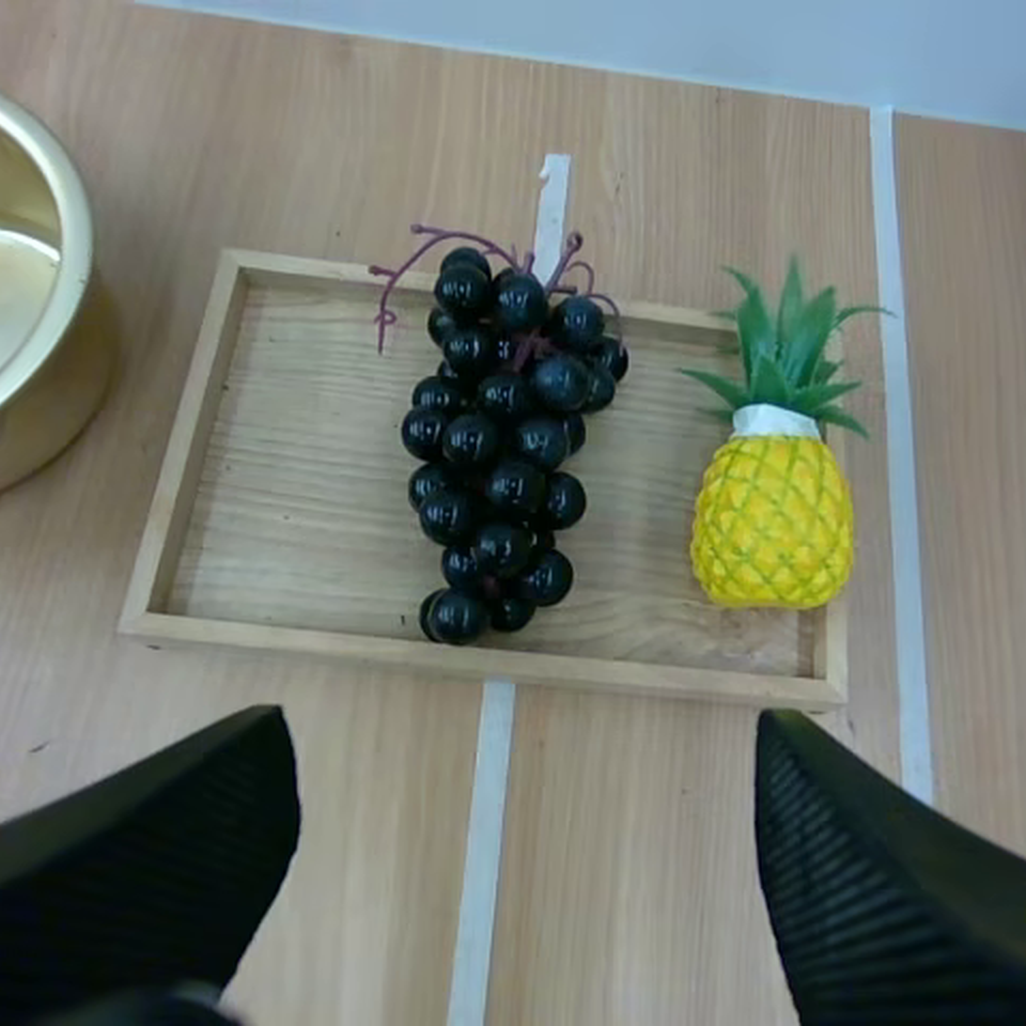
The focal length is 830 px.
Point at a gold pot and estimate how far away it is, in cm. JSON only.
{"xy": [22, 351], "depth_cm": 26.0}
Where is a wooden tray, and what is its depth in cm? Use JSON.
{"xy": [283, 539], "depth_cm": 31.6}
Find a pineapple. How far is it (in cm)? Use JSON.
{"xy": [772, 543], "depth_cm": 27.9}
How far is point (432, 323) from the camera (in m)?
0.322
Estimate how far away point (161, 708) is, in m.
0.300
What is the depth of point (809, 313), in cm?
29.6
